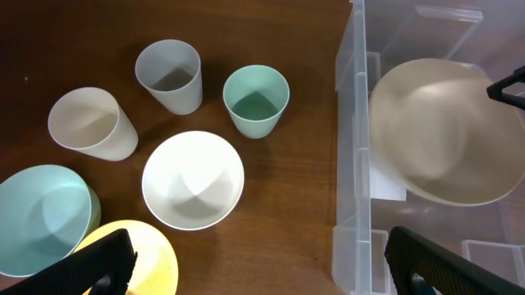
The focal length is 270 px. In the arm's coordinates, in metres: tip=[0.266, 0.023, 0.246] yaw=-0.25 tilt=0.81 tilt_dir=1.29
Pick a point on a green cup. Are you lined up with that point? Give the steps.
Green cup: pixel (256, 93)
Spot straight below the gripper: (254, 244)
Offset right in the picture ≈ -0.001 m
Offset up in the picture ≈ 0.200 m
Picture right, in the arm's axes = (cos(yaw), sin(yaw)) = (cos(-0.25), sin(-0.25)) = (0.969, -0.247)
Picture up, in the arm's axes = (-sin(yaw), cos(yaw)) = (0.247, 0.969)
Move = offset right × picture right + offset up × picture up = -0.001 × (0.969, -0.247) + 0.200 × (0.247, 0.969) = (0.048, 0.194) m
Target = tip + move = (0.266, 0.023) + (0.048, 0.194) = (0.314, 0.217) m
Distance to move = √(0.048² + 0.194²) = 0.200 m
Lined up (within 0.02 m)? 0.200 ≥ 0.02, so no
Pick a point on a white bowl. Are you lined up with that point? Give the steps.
White bowl: pixel (194, 170)
Spot straight below the gripper: (254, 244)
Offset right in the picture ≈ -0.084 m
Offset up in the picture ≈ 0.094 m
Picture right, in the arm's axes = (cos(yaw), sin(yaw)) = (cos(-0.25), sin(-0.25)) = (0.969, -0.247)
Picture up, in the arm's axes = (-sin(yaw), cos(yaw)) = (0.247, 0.969)
Move = offset right × picture right + offset up × picture up = -0.084 × (0.969, -0.247) + 0.094 × (0.247, 0.969) = (-0.058, 0.112) m
Target = tip + move = (0.266, 0.023) + (-0.058, 0.112) = (0.208, 0.135) m
Distance to move = √((-0.058)² + 0.112²) = 0.126 m
Lined up (within 0.02 m)? 0.126 ≥ 0.02, so no
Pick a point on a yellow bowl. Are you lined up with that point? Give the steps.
Yellow bowl: pixel (153, 281)
Spot straight below the gripper: (254, 244)
Offset right in the picture ≈ -0.120 m
Offset up in the picture ≈ -0.044 m
Picture right, in the arm's axes = (cos(yaw), sin(yaw)) = (cos(-0.25), sin(-0.25)) = (0.969, -0.247)
Picture up, in the arm's axes = (-sin(yaw), cos(yaw)) = (0.247, 0.969)
Move = offset right × picture right + offset up × picture up = -0.120 × (0.969, -0.247) + (-0.044) × (0.247, 0.969) = (-0.127, -0.013) m
Target = tip + move = (0.266, 0.023) + (-0.127, -0.013) = (0.139, 0.010) m
Distance to move = √((-0.127)² + (-0.013)²) = 0.128 m
Lined up (within 0.02 m)? 0.128 ≥ 0.02, so no
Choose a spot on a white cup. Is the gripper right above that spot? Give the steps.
White cup: pixel (168, 61)
Spot straight below the gripper: (254, 244)
Offset right in the picture ≈ -0.121 m
Offset up in the picture ≈ 0.231 m
Picture right, in the arm's axes = (cos(yaw), sin(yaw)) = (cos(-0.25), sin(-0.25)) = (0.969, -0.247)
Picture up, in the arm's axes = (-sin(yaw), cos(yaw)) = (0.247, 0.969)
Move = offset right × picture right + offset up × picture up = -0.121 × (0.969, -0.247) + 0.231 × (0.247, 0.969) = (-0.060, 0.254) m
Target = tip + move = (0.266, 0.023) + (-0.060, 0.254) = (0.206, 0.277) m
Distance to move = √((-0.060)² + 0.254²) = 0.261 m
Lined up (within 0.02 m)? 0.261 ≥ 0.02, so no
